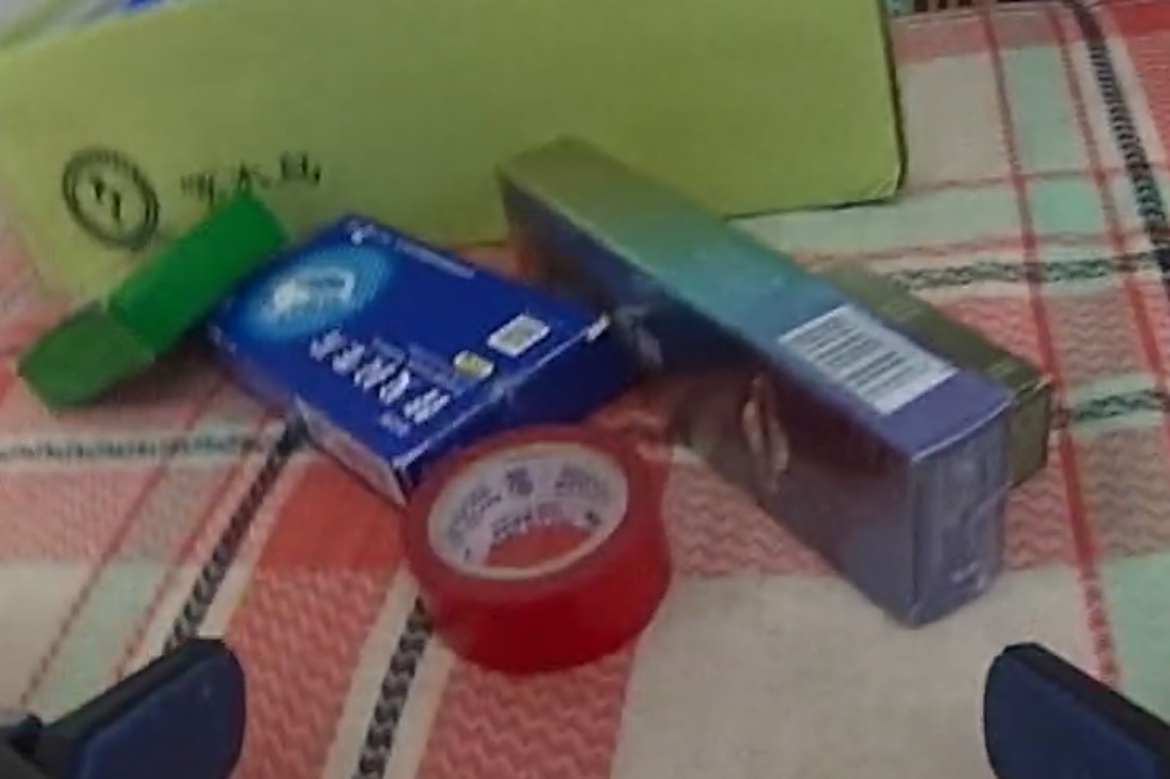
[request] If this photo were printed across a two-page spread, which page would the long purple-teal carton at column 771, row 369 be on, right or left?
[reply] Right
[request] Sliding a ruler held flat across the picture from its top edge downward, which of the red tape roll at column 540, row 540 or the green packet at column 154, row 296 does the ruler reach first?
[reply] The green packet
